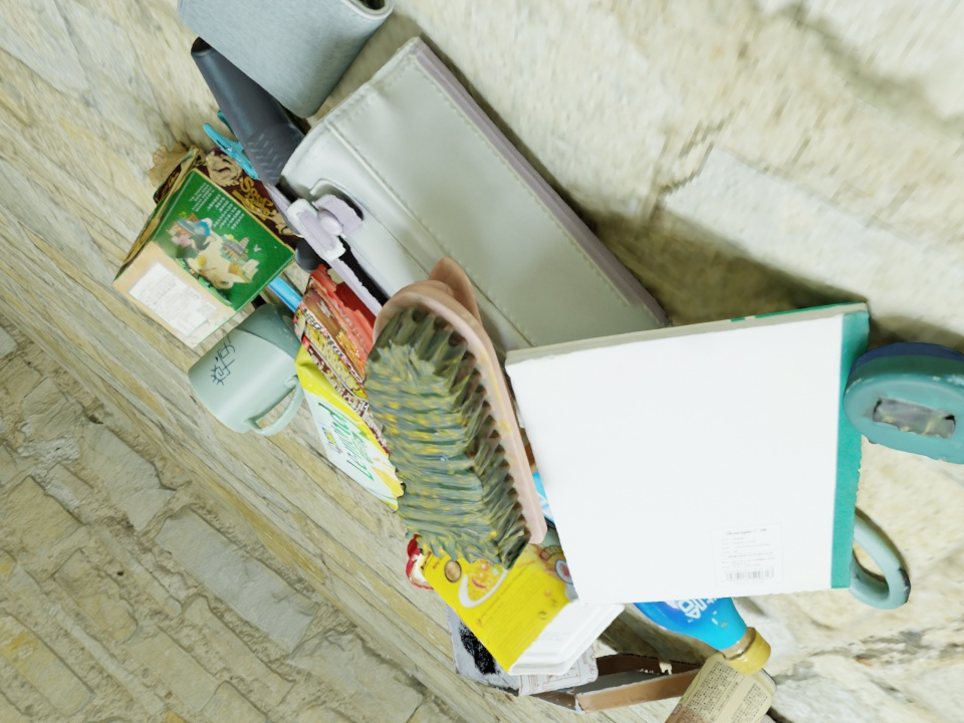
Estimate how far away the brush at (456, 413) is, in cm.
43.3
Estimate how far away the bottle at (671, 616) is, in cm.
64.2
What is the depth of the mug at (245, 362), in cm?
87.5
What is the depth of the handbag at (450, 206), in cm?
50.2
